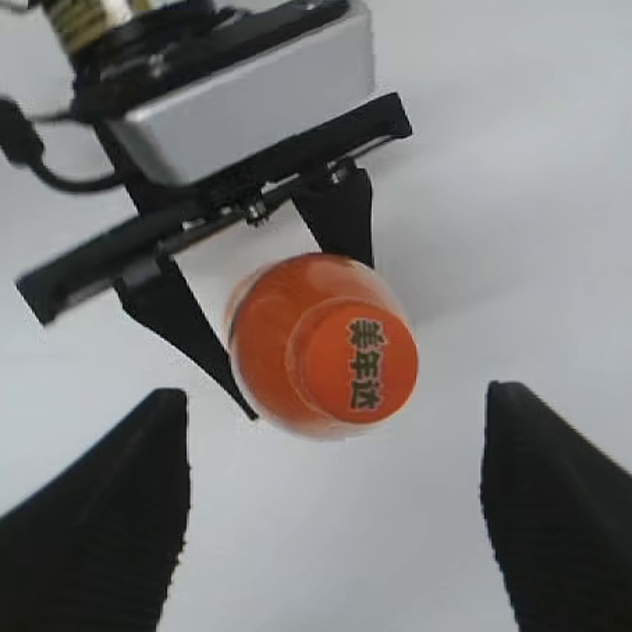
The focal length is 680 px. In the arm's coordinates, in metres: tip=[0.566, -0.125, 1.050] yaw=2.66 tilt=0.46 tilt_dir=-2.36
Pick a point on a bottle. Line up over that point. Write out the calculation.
Bottle: pixel (325, 359)
Where the gripper would land: (310, 401)
Error right in the image ≈ 0.004 m
Error up in the image ≈ 0.010 m
Image right, in the arm's axes = (cos(yaw), sin(yaw)) = (cos(2.66), sin(2.66)) = (-0.886, 0.463)
Image up, in the arm's axes = (-sin(yaw), cos(yaw)) = (-0.463, -0.886)
Move = error right * image right + error up * image up = 0.004 * (-0.886, 0.463) + 0.010 * (-0.463, -0.886) = (-0.008, -0.007) m
New position = tip + move = (0.566, -0.125) + (-0.008, -0.007) = (0.558, -0.132) m
Distance to move = sqrt((-0.008)^2 + (-0.007)^2) = 0.011 m
Lined up already (within 0.02 m)? 0.011 < 0.02, so yes
